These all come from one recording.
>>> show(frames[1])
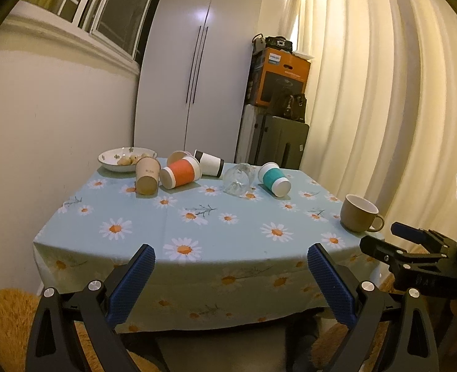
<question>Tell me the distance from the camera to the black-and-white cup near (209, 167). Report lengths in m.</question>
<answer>0.553 metres</answer>
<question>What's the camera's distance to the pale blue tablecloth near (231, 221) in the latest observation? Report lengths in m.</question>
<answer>0.374 metres</answer>
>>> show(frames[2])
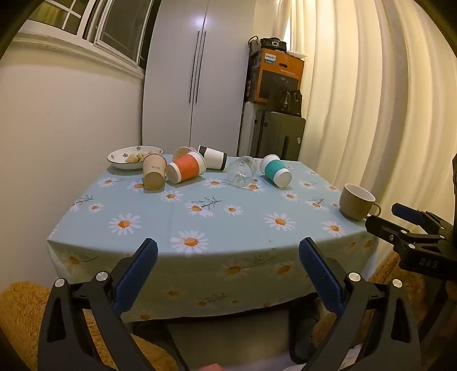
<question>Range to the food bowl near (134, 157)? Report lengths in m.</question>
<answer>0.504 metres</answer>
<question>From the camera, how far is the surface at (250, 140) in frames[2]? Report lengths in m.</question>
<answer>1.626 metres</answer>
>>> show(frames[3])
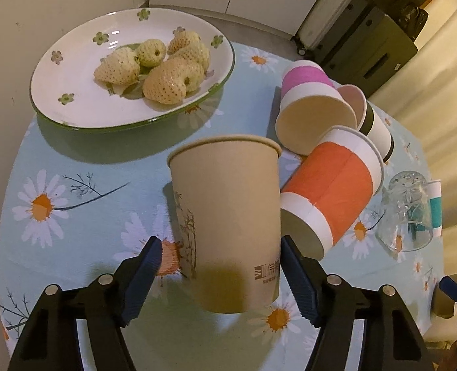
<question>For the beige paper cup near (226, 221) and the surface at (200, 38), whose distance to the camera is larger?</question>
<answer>the surface at (200, 38)</answer>
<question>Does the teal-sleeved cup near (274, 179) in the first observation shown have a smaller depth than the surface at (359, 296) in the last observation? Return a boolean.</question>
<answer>false</answer>
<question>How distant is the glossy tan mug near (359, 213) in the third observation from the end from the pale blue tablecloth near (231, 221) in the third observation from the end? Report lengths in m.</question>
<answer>0.296 metres</answer>
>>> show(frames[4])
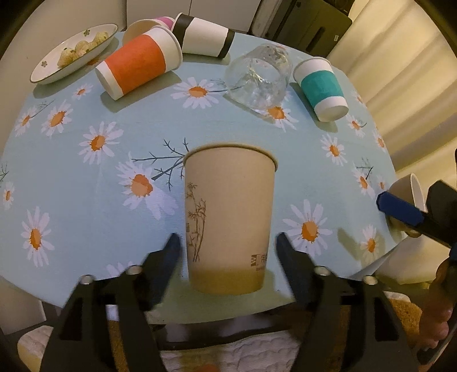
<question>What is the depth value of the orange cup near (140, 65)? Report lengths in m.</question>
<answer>0.135 metres</answer>
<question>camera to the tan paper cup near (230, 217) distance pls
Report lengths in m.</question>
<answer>0.092 metres</answer>
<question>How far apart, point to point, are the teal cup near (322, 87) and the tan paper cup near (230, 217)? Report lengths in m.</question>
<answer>0.233 metres</answer>
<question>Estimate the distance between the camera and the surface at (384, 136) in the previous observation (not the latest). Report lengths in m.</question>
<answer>0.178 metres</answer>
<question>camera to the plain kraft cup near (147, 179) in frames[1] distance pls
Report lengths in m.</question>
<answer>0.397 metres</answer>
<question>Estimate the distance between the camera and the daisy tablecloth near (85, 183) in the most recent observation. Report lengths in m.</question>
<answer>0.129 metres</answer>
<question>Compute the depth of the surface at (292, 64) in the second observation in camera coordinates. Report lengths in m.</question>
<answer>1.226 metres</answer>
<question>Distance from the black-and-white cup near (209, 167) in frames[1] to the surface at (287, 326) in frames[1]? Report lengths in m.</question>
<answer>0.609 metres</answer>
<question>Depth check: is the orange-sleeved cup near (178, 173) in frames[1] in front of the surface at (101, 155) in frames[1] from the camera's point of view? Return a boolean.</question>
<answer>true</answer>
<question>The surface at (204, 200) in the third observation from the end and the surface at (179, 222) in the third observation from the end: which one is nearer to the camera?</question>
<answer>the surface at (179, 222) in the third observation from the end</answer>
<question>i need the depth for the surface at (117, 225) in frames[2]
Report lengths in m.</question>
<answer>0.272 metres</answer>
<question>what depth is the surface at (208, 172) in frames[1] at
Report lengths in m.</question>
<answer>0.561 metres</answer>
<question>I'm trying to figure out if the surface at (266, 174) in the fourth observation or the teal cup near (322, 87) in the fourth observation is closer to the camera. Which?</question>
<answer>the surface at (266, 174) in the fourth observation</answer>
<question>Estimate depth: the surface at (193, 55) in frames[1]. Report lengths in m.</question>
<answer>1.420 metres</answer>
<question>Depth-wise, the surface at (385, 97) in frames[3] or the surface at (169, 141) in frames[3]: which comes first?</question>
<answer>the surface at (169, 141) in frames[3]</answer>
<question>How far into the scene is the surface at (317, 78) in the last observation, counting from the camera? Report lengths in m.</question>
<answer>0.195 metres</answer>
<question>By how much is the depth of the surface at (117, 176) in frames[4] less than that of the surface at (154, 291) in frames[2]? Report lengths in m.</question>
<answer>0.127 metres</answer>
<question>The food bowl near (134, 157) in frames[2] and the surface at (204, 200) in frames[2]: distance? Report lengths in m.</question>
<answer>0.305 metres</answer>
